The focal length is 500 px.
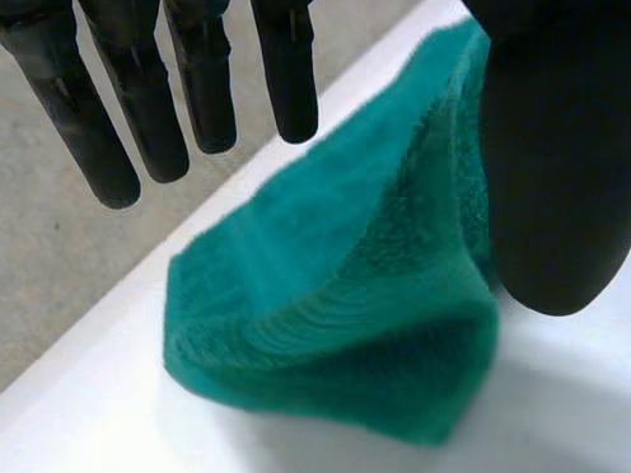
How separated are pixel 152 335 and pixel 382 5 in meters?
0.629

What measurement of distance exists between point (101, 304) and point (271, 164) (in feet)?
0.872

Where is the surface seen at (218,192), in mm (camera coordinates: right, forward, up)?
(-129, 658, 57)

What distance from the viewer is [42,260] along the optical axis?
0.577m

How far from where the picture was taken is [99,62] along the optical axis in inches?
23.28

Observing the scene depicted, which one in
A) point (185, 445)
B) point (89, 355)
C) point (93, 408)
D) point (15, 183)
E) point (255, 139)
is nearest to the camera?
point (185, 445)

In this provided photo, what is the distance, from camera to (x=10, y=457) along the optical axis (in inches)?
13.82

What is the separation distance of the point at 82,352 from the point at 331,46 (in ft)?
1.764

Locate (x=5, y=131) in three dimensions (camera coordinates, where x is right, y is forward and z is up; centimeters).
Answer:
(-35.2, 55.1, 12.0)

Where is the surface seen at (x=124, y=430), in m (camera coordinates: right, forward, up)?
(-0.109, 0.271, -0.110)

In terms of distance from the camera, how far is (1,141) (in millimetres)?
550

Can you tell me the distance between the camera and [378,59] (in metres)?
0.680

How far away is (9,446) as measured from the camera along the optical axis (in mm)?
374

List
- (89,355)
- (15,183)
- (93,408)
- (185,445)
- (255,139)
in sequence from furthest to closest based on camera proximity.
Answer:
(255,139)
(15,183)
(89,355)
(93,408)
(185,445)

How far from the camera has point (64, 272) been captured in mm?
589

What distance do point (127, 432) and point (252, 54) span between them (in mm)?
548

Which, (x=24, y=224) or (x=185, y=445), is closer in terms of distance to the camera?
(x=185, y=445)

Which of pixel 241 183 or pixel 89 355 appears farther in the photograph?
pixel 241 183

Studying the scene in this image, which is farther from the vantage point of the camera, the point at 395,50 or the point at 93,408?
the point at 395,50

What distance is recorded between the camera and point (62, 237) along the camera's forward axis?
0.586 metres

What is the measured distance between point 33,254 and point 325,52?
1.575ft

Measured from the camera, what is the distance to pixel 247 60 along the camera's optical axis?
682mm

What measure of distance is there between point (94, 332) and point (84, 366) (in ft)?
0.270
